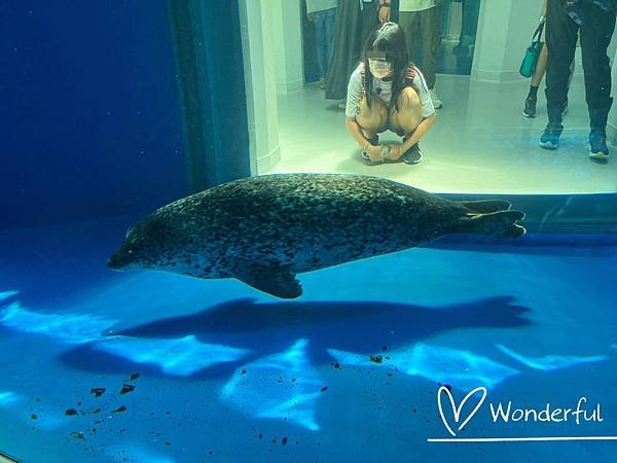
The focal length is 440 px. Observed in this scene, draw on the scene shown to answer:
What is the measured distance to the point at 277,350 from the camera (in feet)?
8.41

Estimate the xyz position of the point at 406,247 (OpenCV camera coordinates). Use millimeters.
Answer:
(632, 103, 2814)

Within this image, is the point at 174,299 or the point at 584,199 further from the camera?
the point at 584,199

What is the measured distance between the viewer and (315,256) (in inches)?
103

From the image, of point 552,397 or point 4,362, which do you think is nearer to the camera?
point 552,397

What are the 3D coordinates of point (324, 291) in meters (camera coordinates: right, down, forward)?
(0.12, 0.44, 3.24)

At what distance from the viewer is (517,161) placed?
4676mm

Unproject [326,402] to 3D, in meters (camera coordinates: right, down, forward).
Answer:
(0.09, 0.84, 2.15)

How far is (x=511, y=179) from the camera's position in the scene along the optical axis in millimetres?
4477

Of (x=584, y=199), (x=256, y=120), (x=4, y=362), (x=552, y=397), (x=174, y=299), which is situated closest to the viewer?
(x=552, y=397)

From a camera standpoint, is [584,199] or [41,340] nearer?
[41,340]

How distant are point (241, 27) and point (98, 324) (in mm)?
3137

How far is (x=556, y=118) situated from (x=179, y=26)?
3957mm

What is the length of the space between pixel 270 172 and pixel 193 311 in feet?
7.85

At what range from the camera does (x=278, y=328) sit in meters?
2.76

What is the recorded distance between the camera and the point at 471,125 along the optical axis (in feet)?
16.5

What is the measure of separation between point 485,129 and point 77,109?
4.38m

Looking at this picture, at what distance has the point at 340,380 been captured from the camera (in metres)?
2.30

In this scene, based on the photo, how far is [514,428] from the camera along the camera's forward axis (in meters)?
1.91

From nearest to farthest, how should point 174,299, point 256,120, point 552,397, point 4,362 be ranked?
point 552,397 < point 4,362 < point 174,299 < point 256,120

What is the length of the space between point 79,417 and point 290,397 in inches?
39.6

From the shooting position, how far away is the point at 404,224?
2.70m

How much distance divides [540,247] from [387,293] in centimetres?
172
